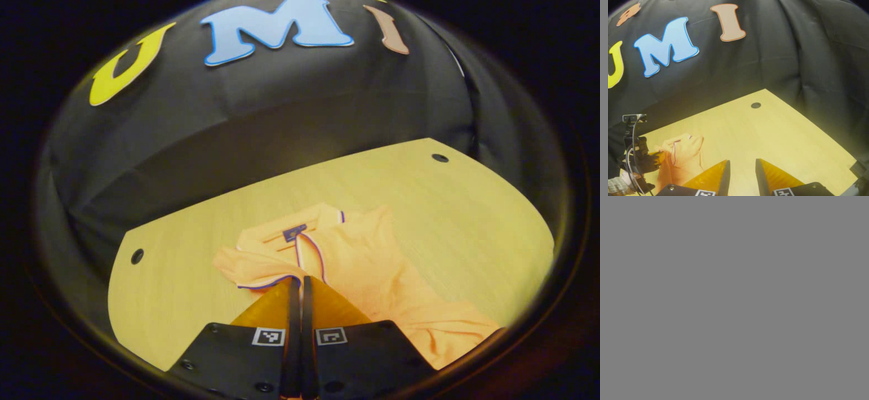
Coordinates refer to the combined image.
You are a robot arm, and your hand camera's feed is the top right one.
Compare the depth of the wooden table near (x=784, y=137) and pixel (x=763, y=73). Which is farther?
pixel (x=763, y=73)

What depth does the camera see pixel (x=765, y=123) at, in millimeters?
459 millimeters

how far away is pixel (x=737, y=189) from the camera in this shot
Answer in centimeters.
22.0 centimeters

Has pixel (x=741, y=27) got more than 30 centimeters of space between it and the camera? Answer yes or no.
yes

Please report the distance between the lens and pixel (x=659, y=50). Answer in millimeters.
534 millimeters

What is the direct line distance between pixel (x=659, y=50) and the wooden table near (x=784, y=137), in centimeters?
82.4 centimeters

